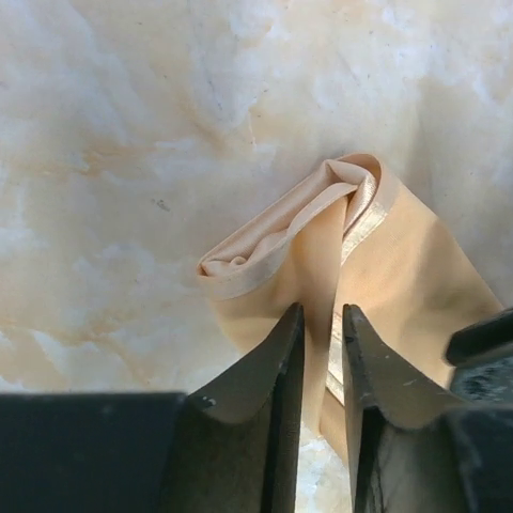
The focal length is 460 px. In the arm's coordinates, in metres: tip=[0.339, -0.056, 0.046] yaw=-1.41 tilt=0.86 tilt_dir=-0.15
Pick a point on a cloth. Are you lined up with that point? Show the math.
Cloth: at (345, 245)
Going straight down, the gripper lands at: (324, 316)
Error right in the image: about 0.008 m
Error up in the image: about 0.023 m
Image right, in the arm's axes = (cos(yaw), sin(yaw)) = (cos(-1.41), sin(-1.41)) = (0.160, -0.987)
Image up, in the arm's axes = (-sin(yaw), cos(yaw)) = (0.987, 0.160)
Move = error right * image right + error up * image up = 0.008 * (0.160, -0.987) + 0.023 * (0.987, 0.160) = (0.024, -0.004) m
Target = tip + move = (0.339, -0.056) + (0.024, -0.004) = (0.363, -0.060) m
Length of the move = sqrt(0.024^2 + (-0.004)^2) = 0.024 m
Lined up (within 0.02 m)? 0.024 >= 0.02, so no
